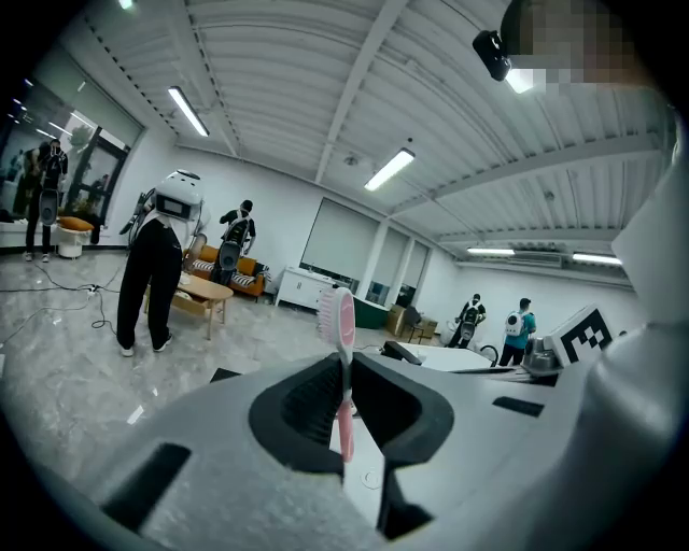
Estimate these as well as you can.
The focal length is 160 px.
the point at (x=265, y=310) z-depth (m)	2.53
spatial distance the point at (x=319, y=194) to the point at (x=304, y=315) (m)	2.67
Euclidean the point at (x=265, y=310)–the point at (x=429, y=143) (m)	3.36
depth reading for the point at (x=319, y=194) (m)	3.46
